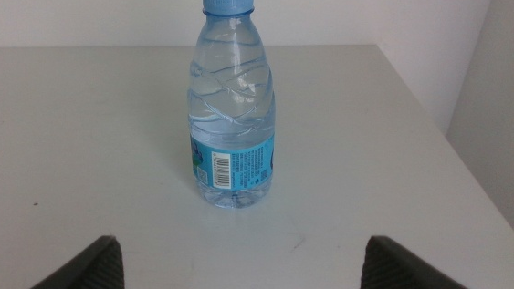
Input: Tell me if the tool tip is pointed at the bottle with no more than 0.03 metres of miss. Write 1 for yes and 0 for no.
Output: 1
Input: Please estimate how far the bottle lies ahead of the gripper tips along its pointing axis. Round it. Use a full sentence.
Output: Ignoring sideways offset, the bottle is ahead of the fingertips along the approach axis by 0.17 metres.
